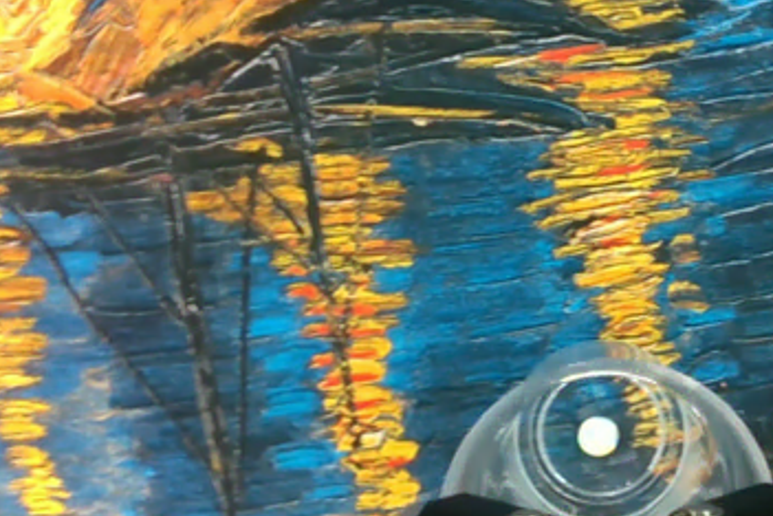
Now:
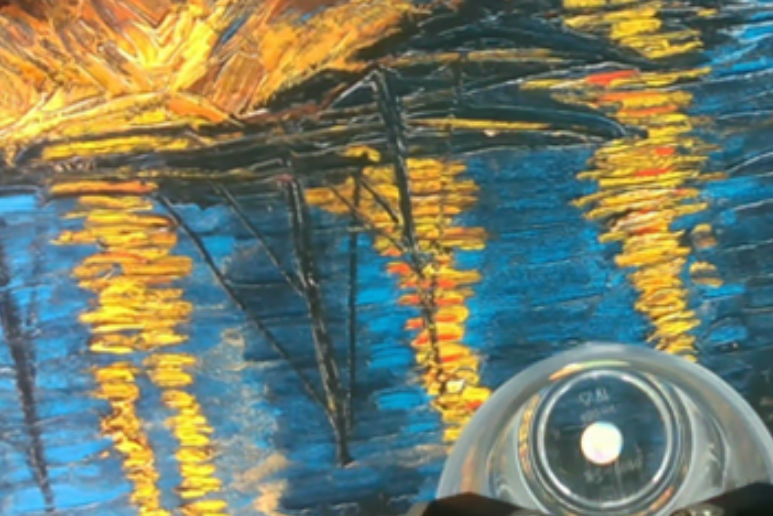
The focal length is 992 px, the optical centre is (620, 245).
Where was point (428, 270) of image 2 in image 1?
[340, 293]
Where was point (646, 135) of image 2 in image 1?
[613, 125]
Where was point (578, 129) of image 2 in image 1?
[529, 117]
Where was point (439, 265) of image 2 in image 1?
[355, 287]
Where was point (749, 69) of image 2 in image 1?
[742, 42]
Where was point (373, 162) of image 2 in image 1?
[273, 158]
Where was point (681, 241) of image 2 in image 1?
[657, 255]
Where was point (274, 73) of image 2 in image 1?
[152, 49]
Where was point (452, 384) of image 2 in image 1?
[369, 437]
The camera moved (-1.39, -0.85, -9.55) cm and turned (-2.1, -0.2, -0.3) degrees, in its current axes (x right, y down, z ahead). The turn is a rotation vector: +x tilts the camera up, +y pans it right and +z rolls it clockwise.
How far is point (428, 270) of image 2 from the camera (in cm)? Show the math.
Same point in image 1: (340, 293)
Lens distortion: small
Without the rotation = (340, 293) rotated by (2.1, 0.2, 0.3) degrees = (344, 255)
Disparity in x = 344 - 428 = -84 px
Pixels from centre = 344 - 620 = -276 px
Depth = (focal length × move right - pixels from centre × move ahead) / disparity = (992 × (-1.39) - (-276) × (-9.55)) / (-84) = (-1378.88 - 2635.8) / (-84) = -4014.68 / (-84) = 47.8 cm
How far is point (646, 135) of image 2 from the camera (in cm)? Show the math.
Same point in image 1: (613, 125)
Lens distortion: small
Without the rotation = (613, 125) rotated by (2.1, 0.2, 0.3) degrees = (617, 88)
Disparity in y = 88 - 135 = -47 px
Pixels from centre = 88 - 245 = -157 px
Depth = (focal length × move down - pixels from centre × move ahead) / disparity = (992 × (-0.85) - (-157) × (-9.55)) / (-47) = (-843.2 - 1499.35) / (-47) = -2342.55 / (-47) = 49.8 cm
